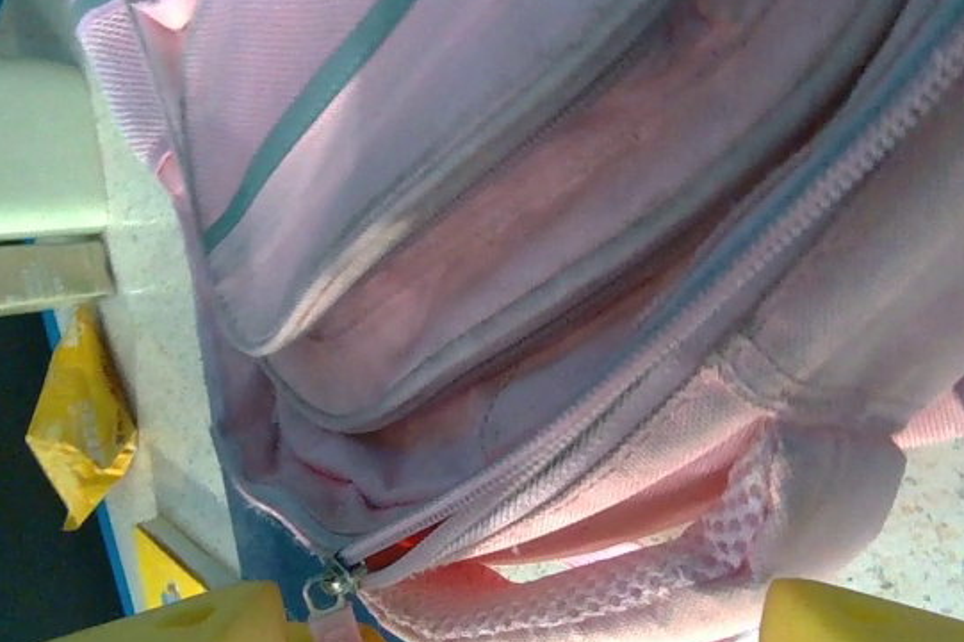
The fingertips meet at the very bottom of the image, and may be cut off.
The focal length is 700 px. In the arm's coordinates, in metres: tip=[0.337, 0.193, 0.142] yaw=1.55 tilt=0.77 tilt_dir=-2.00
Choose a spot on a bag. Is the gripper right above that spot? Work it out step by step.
Bag: pixel (603, 236)
Going straight down, the gripper lands at: (670, 526)
Error right in the image ≈ -0.029 m
Error up in the image ≈ 0.049 m
Image right, in the arm's axes = (cos(yaw), sin(yaw)) = (cos(1.55), sin(1.55)) = (0.021, 1.000)
Image up, in the arm's axes = (-sin(yaw), cos(yaw)) = (-1.000, 0.021)
Move = error right × image right + error up × image up = -0.029 × (0.021, 1.000) + 0.049 × (-1.000, 0.021) = (-0.050, -0.028) m
New position = tip + move = (0.337, 0.193) + (-0.050, -0.028) = (0.287, 0.165) m
Distance to move = √((-0.050)² + (-0.028)²) = 0.057 m
Lined up (within 0.02 m)? 0.057 ≥ 0.02, so no
